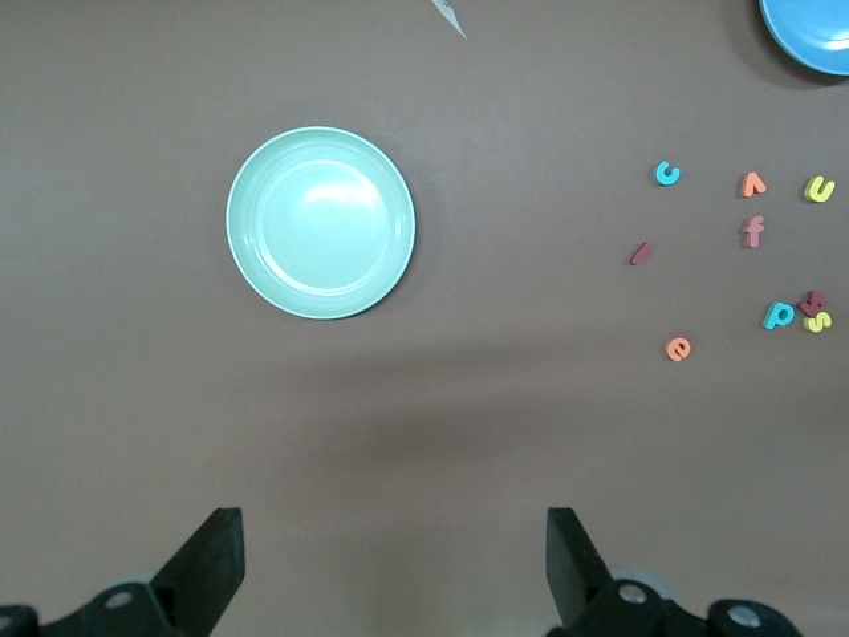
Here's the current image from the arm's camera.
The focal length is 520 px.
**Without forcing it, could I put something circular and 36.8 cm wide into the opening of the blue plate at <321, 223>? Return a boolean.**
False

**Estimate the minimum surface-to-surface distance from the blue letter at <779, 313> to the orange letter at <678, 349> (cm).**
Around 8.3 cm.

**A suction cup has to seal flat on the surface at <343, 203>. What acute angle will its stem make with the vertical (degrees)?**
Around 1 deg.

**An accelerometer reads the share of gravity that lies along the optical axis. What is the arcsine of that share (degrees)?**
Around 81 deg.

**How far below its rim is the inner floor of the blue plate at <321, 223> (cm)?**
Around 1.7 cm.

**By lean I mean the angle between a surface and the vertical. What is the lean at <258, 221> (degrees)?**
Around 68 deg.

